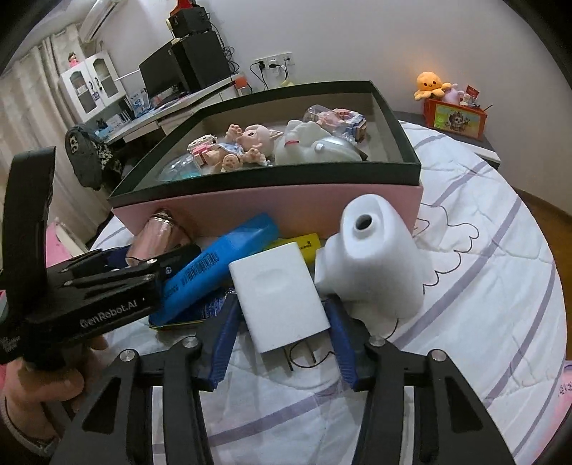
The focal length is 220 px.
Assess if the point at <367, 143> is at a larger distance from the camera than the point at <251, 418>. yes
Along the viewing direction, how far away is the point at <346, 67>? approx. 881 millimeters
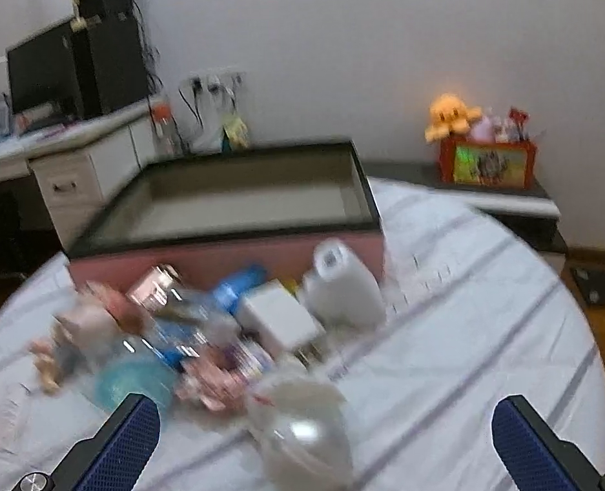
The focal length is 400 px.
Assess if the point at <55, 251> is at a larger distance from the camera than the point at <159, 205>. yes
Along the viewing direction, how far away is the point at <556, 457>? approx. 66 millimeters
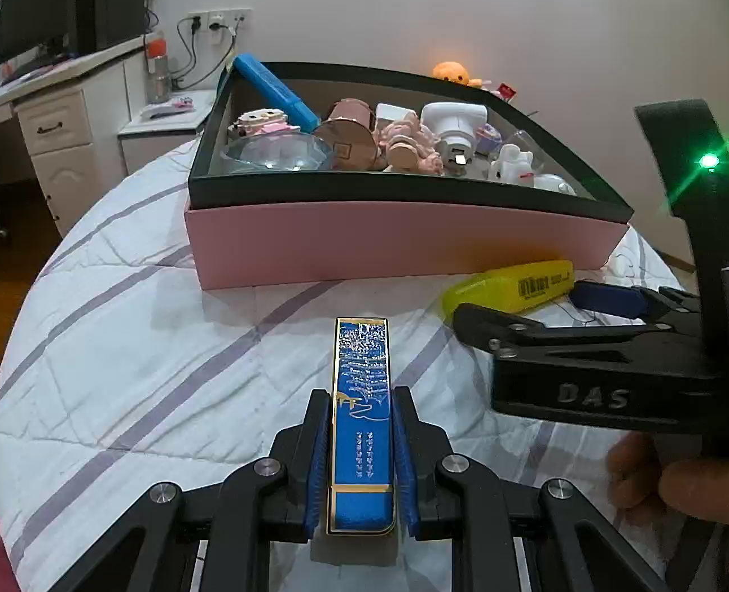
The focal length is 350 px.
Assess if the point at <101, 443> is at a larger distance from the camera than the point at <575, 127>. no
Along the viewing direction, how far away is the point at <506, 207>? approx. 163 millimeters
